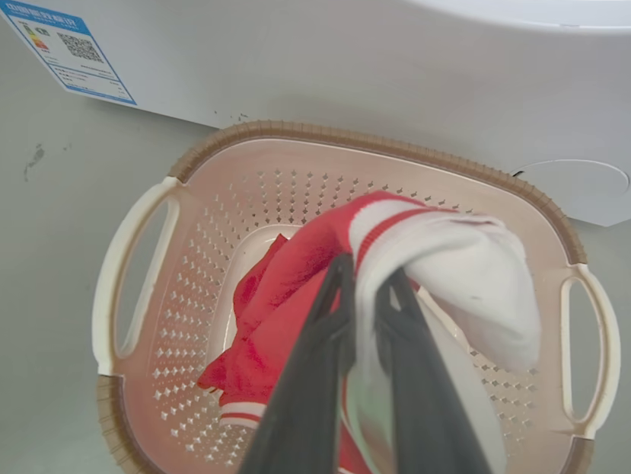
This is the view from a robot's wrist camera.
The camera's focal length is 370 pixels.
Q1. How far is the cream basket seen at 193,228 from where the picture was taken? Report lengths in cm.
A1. 28.0 centimeters.

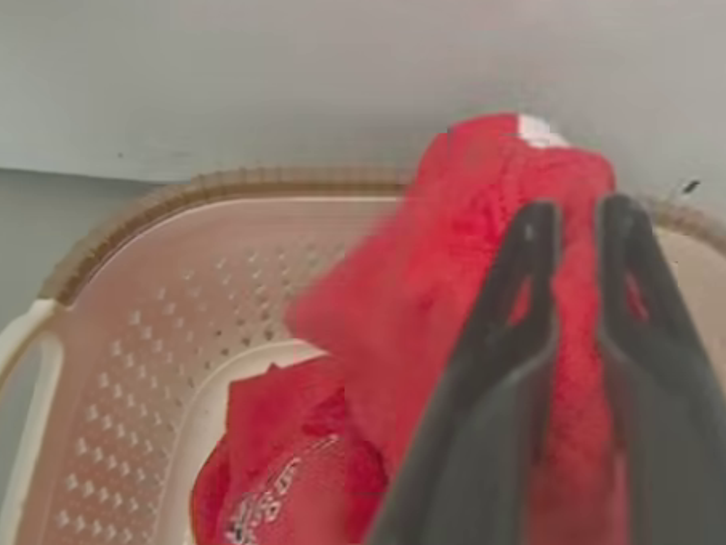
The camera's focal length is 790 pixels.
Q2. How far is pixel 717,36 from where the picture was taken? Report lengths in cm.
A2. 28.9 centimeters.

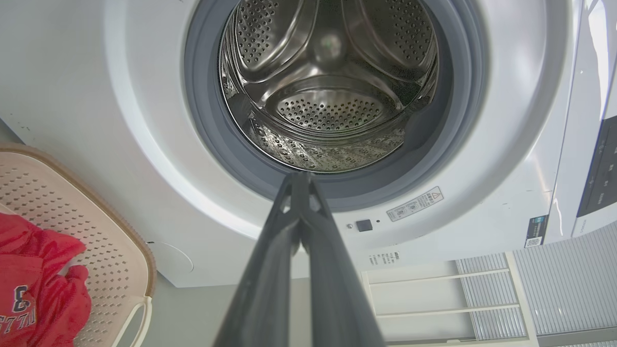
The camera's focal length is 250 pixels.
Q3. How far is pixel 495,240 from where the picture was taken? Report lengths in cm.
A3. 37.7 centimeters.

